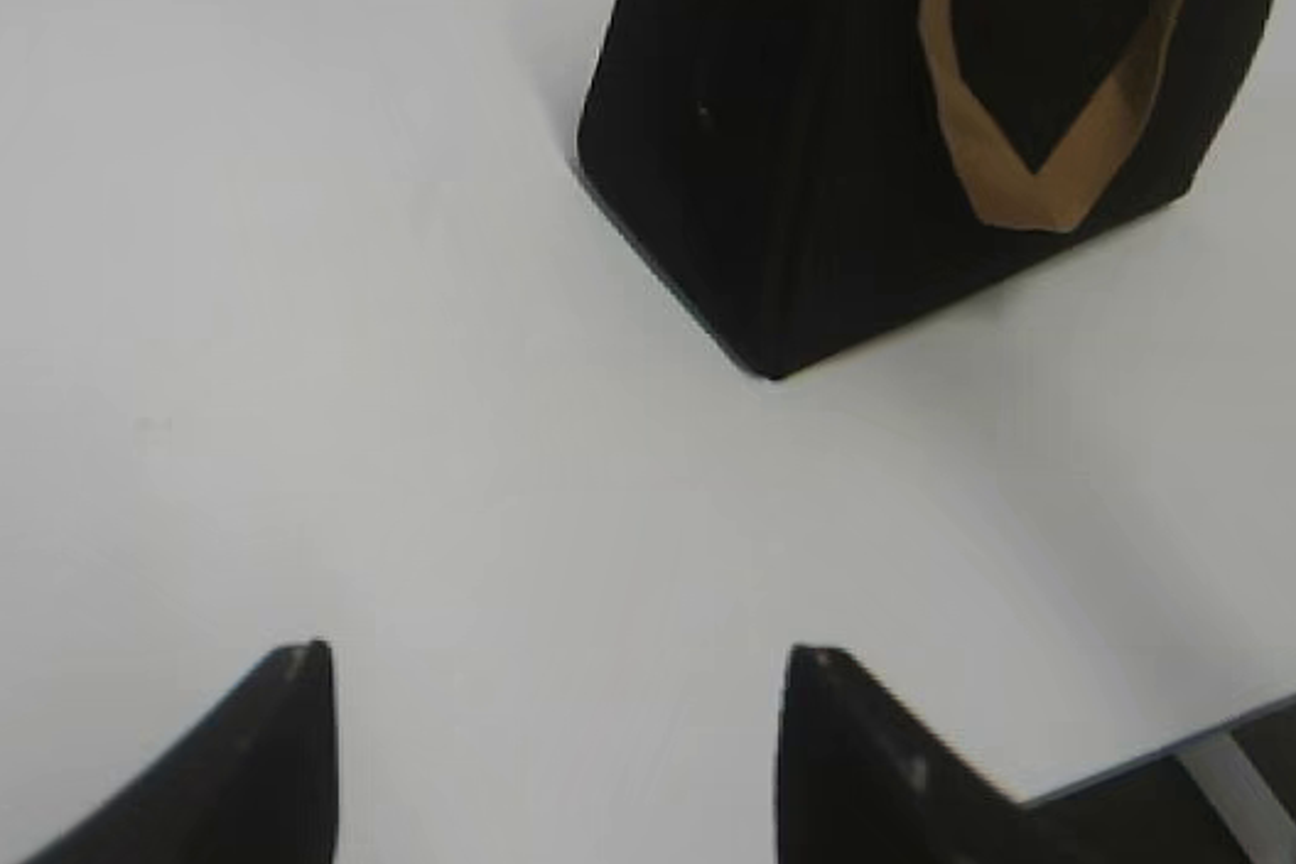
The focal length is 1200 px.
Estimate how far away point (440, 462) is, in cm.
42.3
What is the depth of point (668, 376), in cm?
45.3
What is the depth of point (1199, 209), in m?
0.524
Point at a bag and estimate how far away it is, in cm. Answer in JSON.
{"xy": [889, 82], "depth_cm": 38.3}
